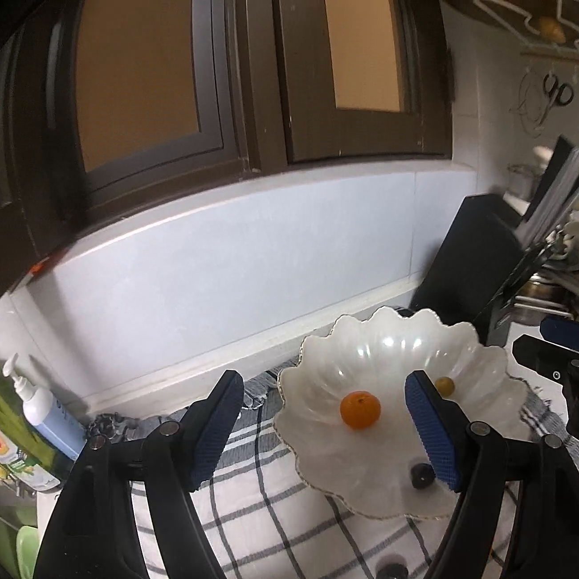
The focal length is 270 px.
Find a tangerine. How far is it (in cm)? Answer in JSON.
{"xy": [360, 410], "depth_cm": 28.4}
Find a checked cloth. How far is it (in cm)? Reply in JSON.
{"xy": [256, 526], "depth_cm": 20.8}
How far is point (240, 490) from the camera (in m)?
0.243
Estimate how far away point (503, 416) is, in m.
0.245
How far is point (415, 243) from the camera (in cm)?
44.5
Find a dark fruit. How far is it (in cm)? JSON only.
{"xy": [421, 475], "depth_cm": 22.1}
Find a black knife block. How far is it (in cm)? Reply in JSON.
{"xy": [466, 263], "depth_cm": 32.5}
